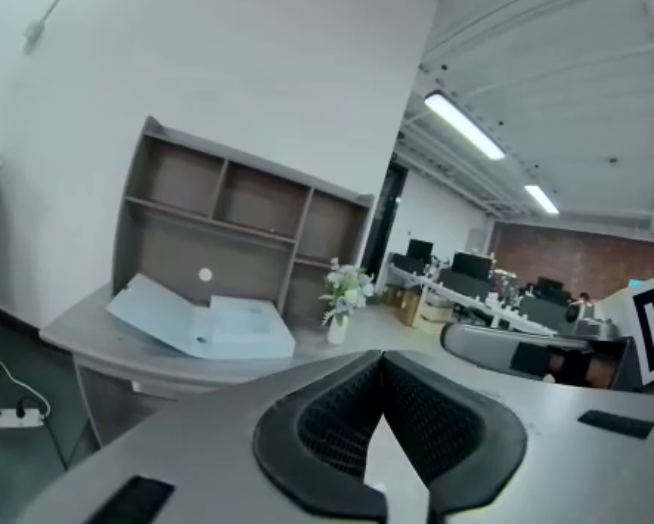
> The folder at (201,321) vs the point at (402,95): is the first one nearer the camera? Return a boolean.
True
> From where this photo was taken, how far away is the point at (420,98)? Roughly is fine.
About 1.91 meters.
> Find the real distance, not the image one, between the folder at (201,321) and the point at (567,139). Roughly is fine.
About 3.48 meters.
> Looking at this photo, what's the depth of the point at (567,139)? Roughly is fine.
About 1.36 meters.
